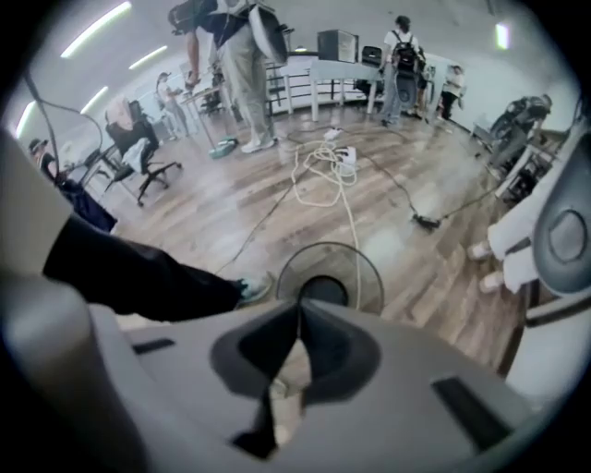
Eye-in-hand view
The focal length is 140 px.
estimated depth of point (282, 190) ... 86.7 cm
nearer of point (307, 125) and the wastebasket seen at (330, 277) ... The wastebasket seen at (330, 277)
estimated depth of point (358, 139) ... 119.6 cm
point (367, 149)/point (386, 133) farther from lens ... Point (386, 133)
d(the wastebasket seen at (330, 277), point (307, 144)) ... 121.5 cm
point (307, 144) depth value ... 119.9 cm
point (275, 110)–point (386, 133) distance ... 185.4 cm
